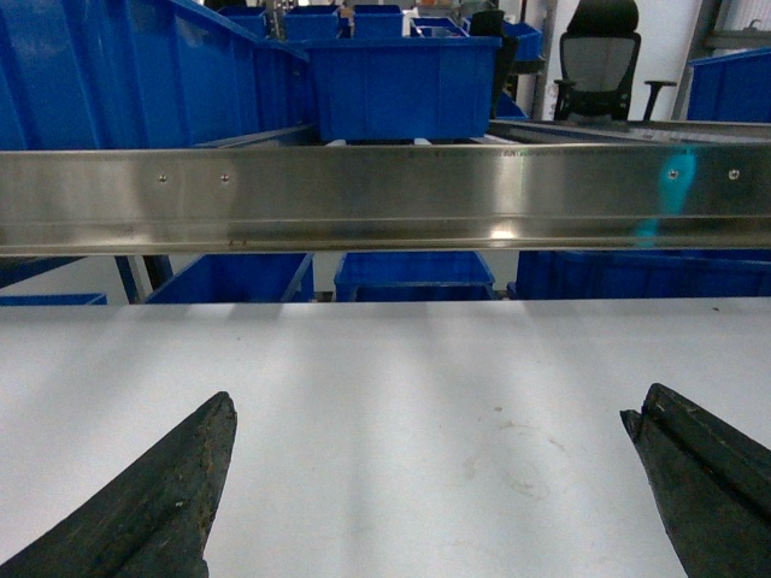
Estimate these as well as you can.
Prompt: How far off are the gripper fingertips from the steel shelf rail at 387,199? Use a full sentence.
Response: The straight-line distance between the gripper tips and the steel shelf rail at 387,199 is 15 inches.

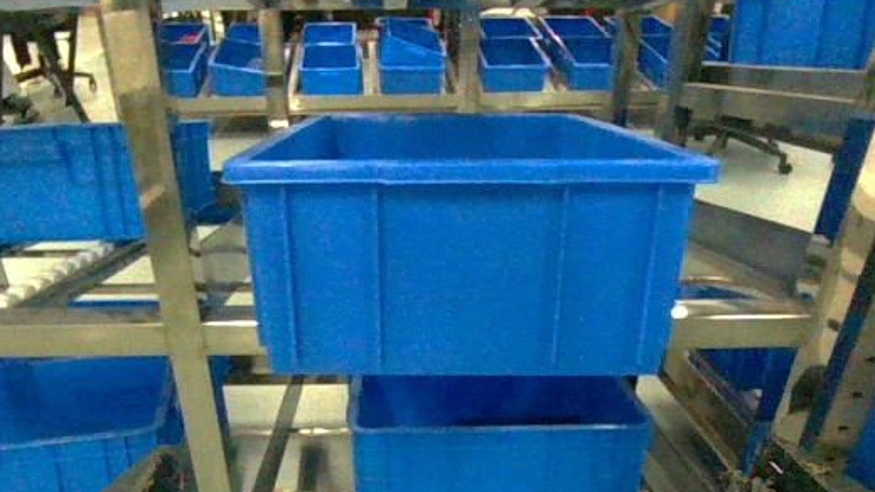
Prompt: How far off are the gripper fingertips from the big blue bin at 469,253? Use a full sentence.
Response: The straight-line distance between the gripper tips and the big blue bin at 469,253 is 16 inches.

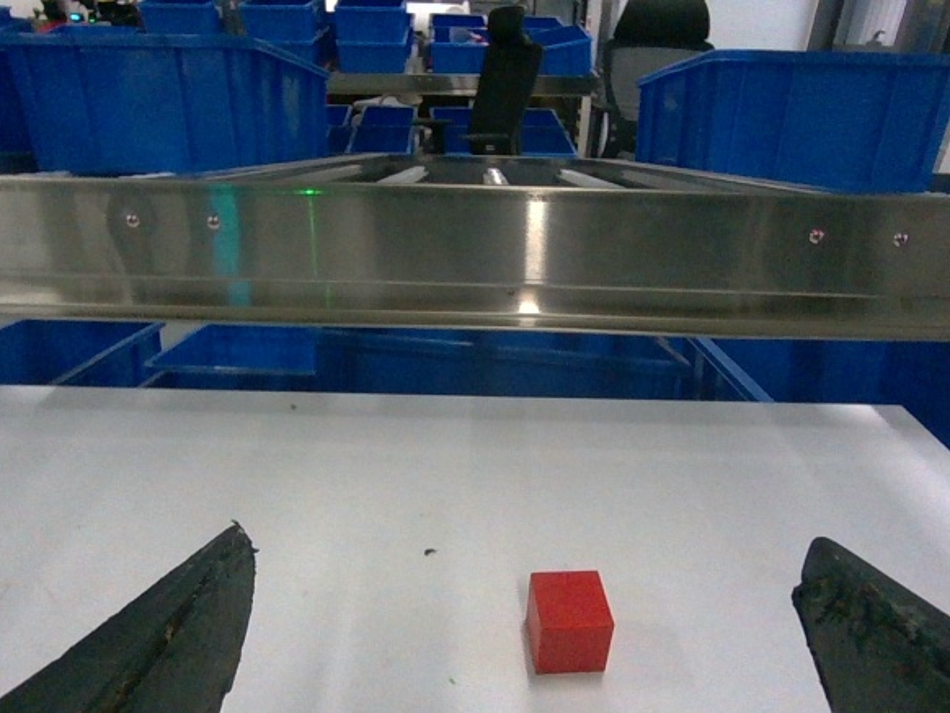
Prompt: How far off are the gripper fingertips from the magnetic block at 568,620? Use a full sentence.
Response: The straight-line distance between the gripper tips and the magnetic block at 568,620 is 9 inches.

